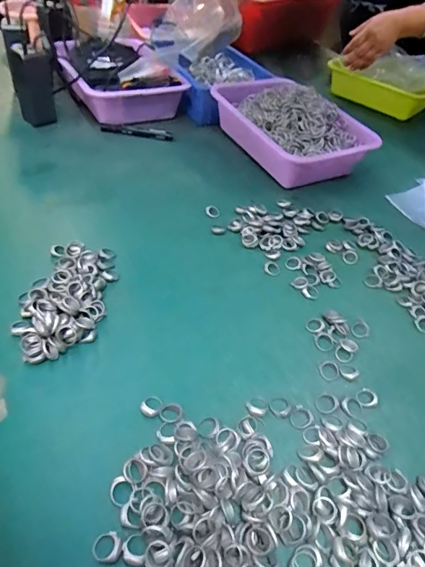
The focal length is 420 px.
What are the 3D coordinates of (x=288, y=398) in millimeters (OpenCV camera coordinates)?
(82, 125, 457)

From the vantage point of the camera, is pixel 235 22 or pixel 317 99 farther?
pixel 235 22

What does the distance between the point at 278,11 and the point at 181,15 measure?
0.29m

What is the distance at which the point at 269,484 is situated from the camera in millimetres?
382

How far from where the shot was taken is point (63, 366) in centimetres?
45.9

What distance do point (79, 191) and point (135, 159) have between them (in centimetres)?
13.4

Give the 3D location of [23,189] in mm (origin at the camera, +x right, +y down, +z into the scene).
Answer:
(-313, -156, 701)

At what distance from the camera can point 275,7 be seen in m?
1.22

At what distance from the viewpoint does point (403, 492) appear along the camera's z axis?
1.294ft

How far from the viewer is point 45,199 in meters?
0.70

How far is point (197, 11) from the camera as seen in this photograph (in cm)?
122.5

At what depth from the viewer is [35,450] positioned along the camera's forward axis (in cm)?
39.0

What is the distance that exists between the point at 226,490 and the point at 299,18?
4.719ft

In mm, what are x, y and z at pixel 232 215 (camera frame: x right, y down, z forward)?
(33, -112, 691)

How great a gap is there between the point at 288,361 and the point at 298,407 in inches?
2.43

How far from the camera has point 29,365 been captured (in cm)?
45.2

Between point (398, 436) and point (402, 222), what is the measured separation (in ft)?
1.39

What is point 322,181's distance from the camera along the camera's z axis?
0.79 m

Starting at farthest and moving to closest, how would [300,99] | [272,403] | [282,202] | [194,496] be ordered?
[300,99], [282,202], [272,403], [194,496]

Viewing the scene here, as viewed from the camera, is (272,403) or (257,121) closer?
(272,403)

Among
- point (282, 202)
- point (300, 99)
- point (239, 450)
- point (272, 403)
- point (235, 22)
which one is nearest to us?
point (239, 450)

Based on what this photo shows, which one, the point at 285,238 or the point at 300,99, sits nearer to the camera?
the point at 285,238

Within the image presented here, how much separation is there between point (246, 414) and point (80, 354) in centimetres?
19.4
